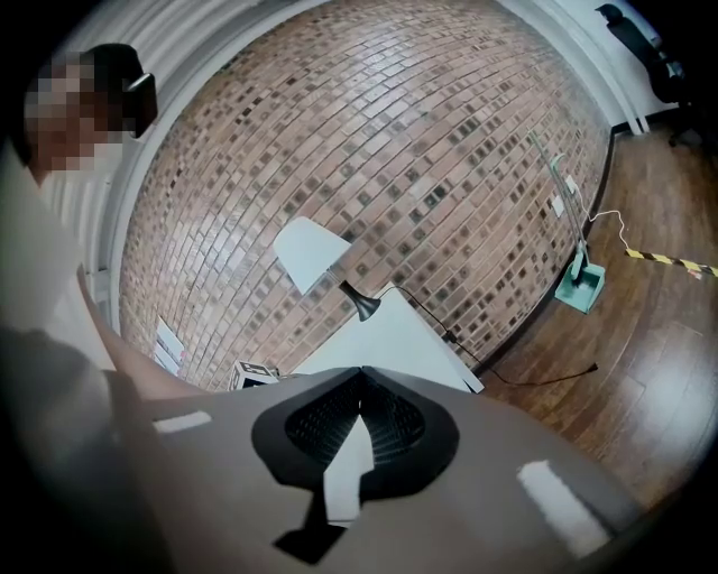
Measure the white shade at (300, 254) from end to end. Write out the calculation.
True span ≈ 16.2 cm
Edge pixels: (286, 269), (325, 229)
Span in pixels = √((325 - 286)² + (269 - 229)²) = 56 px
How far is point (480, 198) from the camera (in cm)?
55.1
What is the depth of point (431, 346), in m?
0.226
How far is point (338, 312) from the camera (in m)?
0.681
